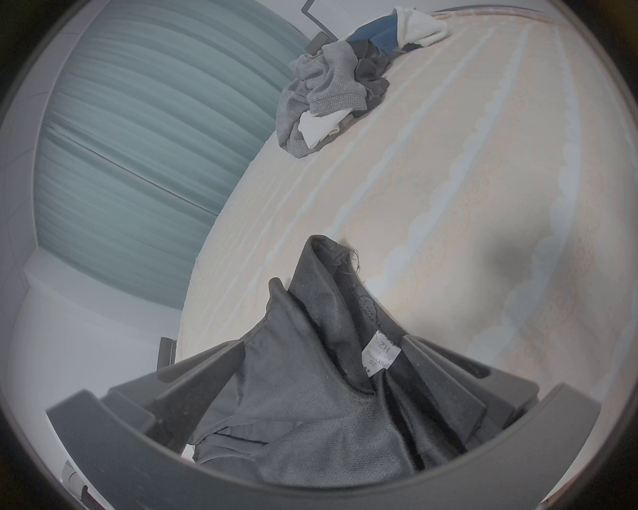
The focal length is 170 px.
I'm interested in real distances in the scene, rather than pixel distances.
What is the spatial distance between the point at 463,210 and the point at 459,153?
0.176 ft

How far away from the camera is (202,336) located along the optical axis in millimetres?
390

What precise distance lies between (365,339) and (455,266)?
72 millimetres

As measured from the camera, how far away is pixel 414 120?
0.462 feet

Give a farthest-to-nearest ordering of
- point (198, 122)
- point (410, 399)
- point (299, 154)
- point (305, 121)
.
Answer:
point (198, 122) → point (299, 154) → point (305, 121) → point (410, 399)

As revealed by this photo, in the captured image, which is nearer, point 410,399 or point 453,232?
point 410,399

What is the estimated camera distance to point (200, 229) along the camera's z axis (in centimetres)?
148.7

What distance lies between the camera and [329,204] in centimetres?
19.0

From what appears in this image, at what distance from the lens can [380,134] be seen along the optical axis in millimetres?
172

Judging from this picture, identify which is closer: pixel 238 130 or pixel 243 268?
pixel 243 268

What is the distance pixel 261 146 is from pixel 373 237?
1518 mm

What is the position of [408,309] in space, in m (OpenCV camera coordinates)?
(0.054, 0.033, 0.095)

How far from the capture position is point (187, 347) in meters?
0.50

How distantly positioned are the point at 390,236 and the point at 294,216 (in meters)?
0.15

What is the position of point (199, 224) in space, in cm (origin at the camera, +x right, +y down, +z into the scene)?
(-115.4, -29.4, 145.9)

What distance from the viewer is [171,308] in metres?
1.90

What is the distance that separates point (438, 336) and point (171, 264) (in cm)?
225.7

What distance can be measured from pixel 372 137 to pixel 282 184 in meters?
0.20

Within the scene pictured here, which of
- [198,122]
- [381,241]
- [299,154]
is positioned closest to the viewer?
[381,241]

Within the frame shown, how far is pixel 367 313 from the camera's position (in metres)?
0.11

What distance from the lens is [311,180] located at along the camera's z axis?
0.24m

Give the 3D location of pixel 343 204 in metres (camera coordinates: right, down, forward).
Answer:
(0.025, -0.053, 0.174)

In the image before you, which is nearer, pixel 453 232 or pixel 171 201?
pixel 453 232
